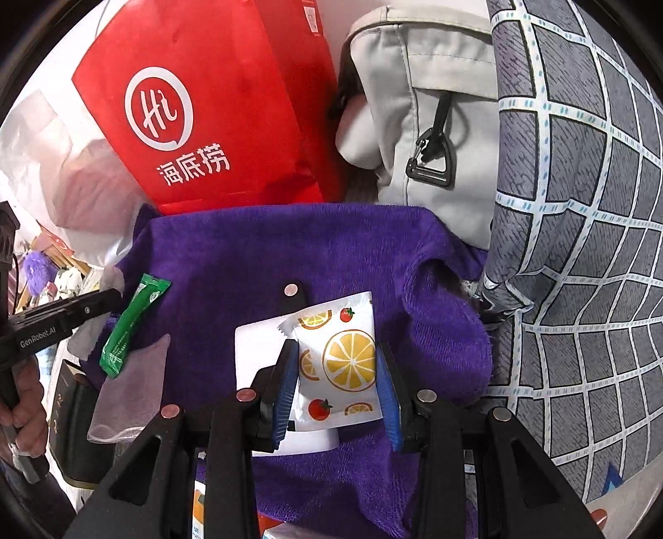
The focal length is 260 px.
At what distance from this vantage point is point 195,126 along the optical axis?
0.15 meters

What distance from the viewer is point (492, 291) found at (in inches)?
4.48

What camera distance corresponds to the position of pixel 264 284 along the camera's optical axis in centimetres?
20.2

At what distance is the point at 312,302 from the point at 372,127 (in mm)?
135

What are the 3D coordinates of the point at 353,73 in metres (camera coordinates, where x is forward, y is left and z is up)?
(0.158, -0.014, 0.172)

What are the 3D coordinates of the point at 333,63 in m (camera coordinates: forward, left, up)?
(0.173, 0.003, 0.203)

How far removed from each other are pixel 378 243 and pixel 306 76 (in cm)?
13.8

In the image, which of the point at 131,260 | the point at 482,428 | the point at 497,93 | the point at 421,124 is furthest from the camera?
the point at 131,260

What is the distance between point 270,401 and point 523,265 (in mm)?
123

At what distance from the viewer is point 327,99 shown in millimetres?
176

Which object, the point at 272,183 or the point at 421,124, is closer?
the point at 421,124

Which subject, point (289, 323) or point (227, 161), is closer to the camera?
point (289, 323)

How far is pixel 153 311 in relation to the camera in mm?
216

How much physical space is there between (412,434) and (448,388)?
54mm

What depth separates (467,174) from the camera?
0.14m

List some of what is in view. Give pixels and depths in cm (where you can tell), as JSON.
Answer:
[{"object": "grey checked cloth", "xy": [580, 249]}, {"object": "white block", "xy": [261, 353], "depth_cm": 13.2}, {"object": "purple towel", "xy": [332, 249], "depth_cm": 19.8}, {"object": "green sachet", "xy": [133, 328], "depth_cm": 19.6}, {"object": "grey backpack", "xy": [423, 125], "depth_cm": 13.5}]

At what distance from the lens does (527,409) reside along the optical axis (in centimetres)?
9.2

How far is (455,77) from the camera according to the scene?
0.10 m
